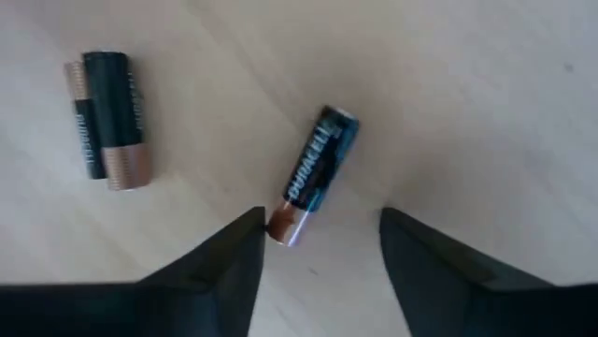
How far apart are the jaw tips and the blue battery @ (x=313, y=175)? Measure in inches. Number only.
1.0
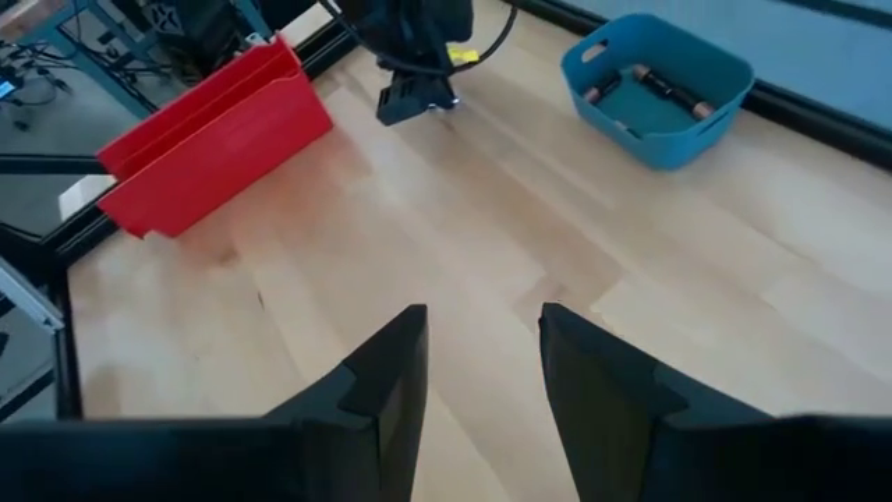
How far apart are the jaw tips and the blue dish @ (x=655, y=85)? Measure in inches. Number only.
17.1
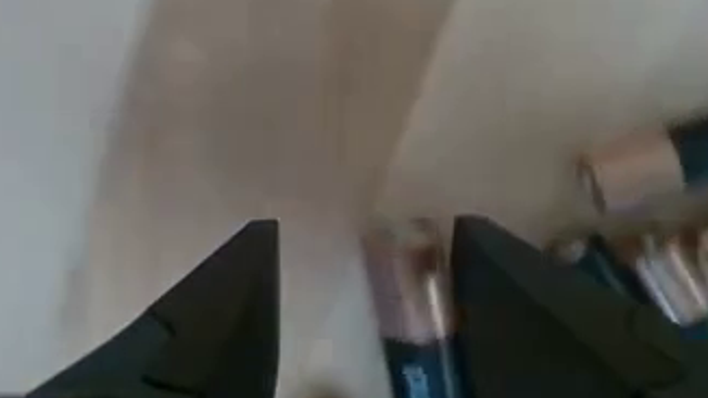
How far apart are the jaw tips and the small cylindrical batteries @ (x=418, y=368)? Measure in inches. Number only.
0.9
